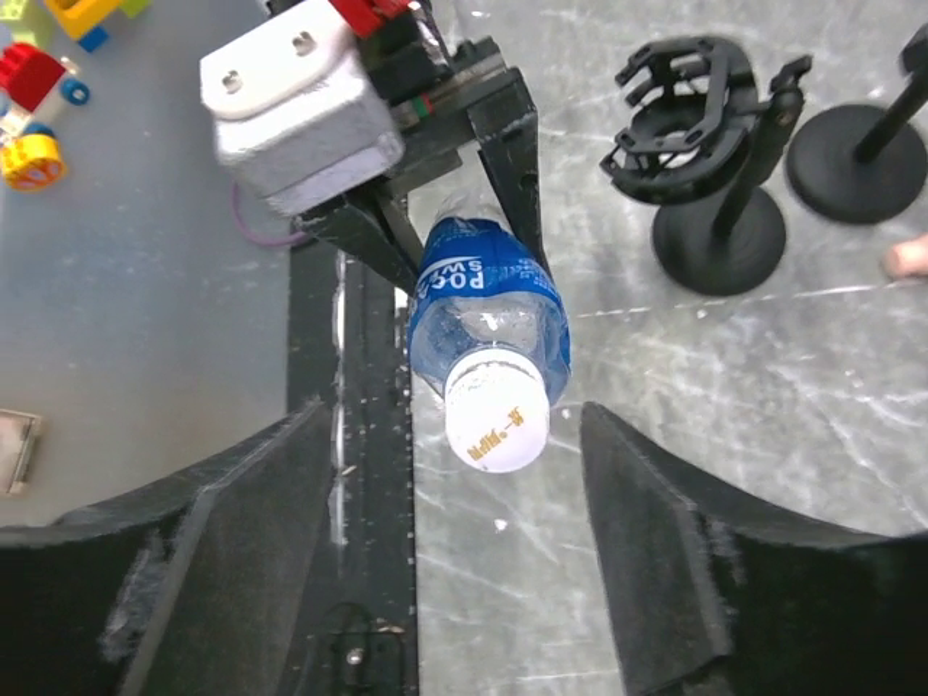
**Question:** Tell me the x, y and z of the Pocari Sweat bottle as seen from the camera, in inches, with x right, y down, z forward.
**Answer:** (0.2, -0.3, 7.2)

